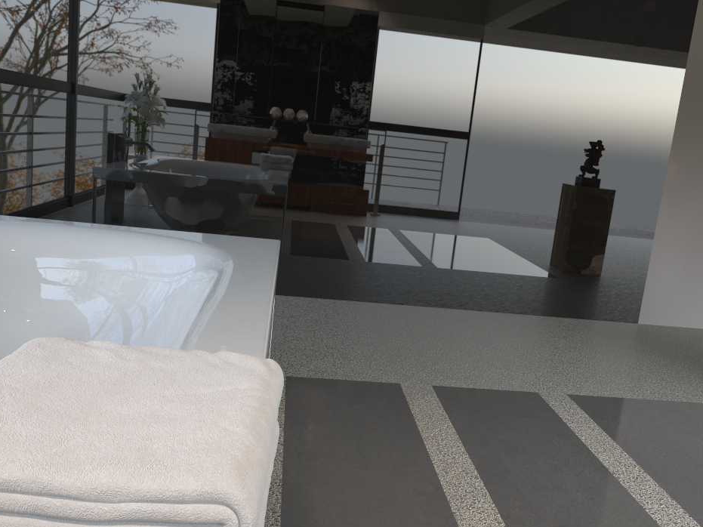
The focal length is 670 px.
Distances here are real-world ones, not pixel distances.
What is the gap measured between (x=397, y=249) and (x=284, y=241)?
2.04ft

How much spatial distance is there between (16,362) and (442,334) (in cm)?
268

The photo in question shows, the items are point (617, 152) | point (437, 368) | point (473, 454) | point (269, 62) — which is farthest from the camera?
point (617, 152)

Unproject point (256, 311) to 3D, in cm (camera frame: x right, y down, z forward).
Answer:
(-21, 11, 148)

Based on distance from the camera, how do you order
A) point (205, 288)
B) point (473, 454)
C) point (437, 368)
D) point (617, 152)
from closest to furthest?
point (205, 288) < point (473, 454) < point (437, 368) < point (617, 152)

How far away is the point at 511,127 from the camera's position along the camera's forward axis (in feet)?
11.8

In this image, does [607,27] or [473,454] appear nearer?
[473,454]

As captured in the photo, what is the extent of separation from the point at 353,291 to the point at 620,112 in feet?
5.79

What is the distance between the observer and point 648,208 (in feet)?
12.3

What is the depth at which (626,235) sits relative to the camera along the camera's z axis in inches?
149

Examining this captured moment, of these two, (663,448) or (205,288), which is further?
(663,448)

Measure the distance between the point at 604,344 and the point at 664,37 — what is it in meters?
1.70

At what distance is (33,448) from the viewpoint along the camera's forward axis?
0.56m

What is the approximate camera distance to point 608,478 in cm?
196

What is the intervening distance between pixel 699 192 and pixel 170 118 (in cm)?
295

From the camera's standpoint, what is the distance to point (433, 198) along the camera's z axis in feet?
12.0

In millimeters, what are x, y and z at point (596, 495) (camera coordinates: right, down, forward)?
(681, 645, 1850)

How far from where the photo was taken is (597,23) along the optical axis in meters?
3.53

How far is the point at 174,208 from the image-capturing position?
11.6 ft

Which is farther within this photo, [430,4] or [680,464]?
[430,4]

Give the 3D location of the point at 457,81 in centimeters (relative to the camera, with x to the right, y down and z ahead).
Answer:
(57, -96, 353)

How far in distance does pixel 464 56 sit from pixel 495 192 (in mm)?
744

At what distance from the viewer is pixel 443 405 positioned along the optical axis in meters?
2.37
